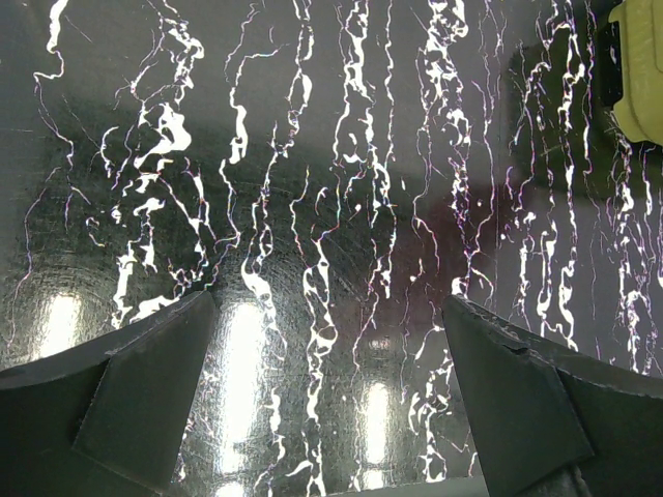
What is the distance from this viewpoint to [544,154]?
50.6 centimetres

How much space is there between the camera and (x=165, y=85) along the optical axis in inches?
12.70

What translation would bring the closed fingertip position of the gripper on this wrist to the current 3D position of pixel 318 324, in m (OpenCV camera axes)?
(-0.011, 0.044, 0.207)

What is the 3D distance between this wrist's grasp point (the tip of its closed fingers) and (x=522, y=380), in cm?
7.4

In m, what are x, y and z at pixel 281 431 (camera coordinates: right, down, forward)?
(-0.043, 0.148, 0.333)

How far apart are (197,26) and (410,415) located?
39.9 cm

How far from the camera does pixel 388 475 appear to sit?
1.214 feet

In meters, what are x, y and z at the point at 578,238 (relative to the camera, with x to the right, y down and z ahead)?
(0.317, -0.018, 0.517)

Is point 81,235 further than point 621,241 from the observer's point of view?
No

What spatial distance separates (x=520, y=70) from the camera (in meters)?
0.504

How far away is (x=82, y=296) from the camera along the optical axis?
0.284 meters

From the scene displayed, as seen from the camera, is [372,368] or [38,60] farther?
[372,368]

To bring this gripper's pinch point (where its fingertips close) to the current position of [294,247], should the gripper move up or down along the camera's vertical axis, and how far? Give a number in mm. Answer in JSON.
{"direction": "up", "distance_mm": 23}

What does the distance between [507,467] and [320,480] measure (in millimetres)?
288

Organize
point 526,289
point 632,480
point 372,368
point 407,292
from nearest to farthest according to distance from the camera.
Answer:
point 632,480 < point 372,368 < point 407,292 < point 526,289

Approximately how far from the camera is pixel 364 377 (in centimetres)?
36.9

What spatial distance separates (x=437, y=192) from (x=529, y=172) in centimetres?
14.8

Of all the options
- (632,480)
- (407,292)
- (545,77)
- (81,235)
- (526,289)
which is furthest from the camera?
(545,77)

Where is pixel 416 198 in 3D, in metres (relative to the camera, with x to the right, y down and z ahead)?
(0.086, -0.056, 0.415)

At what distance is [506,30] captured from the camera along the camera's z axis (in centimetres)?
50.1

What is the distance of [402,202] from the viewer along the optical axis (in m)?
0.407

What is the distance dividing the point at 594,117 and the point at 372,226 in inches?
15.86

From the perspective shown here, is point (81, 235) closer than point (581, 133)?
Yes

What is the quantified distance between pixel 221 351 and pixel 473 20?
0.468 meters

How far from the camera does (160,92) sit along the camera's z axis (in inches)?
12.60

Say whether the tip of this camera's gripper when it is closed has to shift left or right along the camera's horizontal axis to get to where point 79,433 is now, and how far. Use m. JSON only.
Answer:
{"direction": "left", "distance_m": 0.043}

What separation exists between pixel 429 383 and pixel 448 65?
347 millimetres
